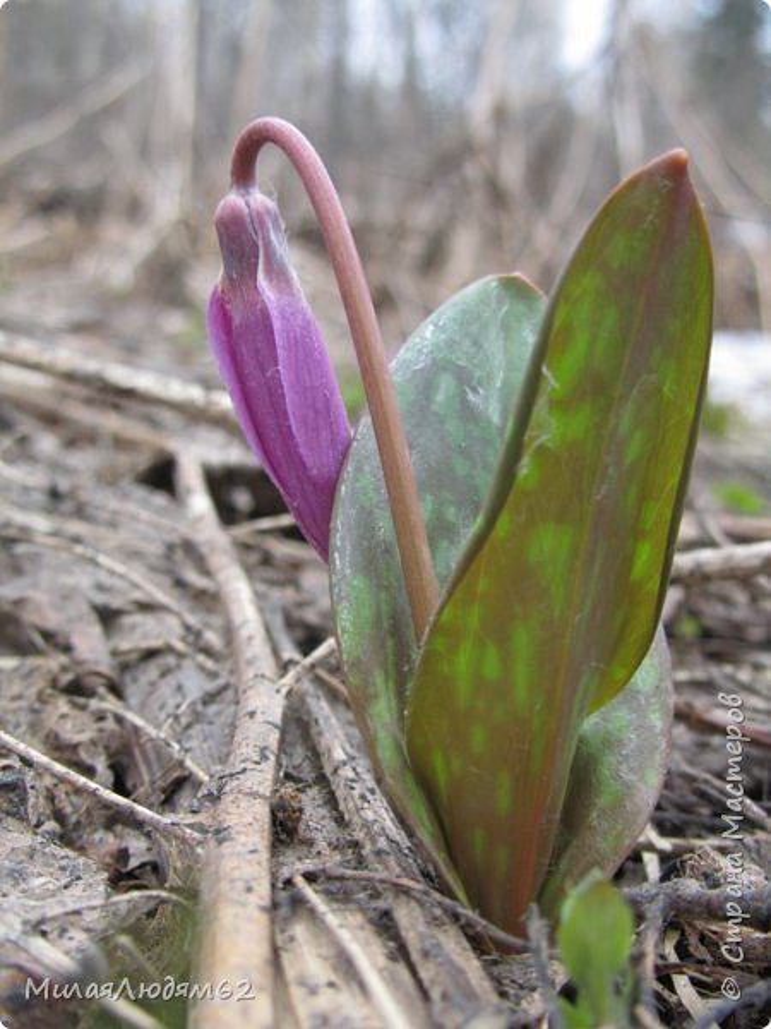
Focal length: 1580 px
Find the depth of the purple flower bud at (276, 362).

0.219m

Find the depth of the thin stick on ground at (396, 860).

0.210m

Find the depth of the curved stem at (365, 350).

0.206m

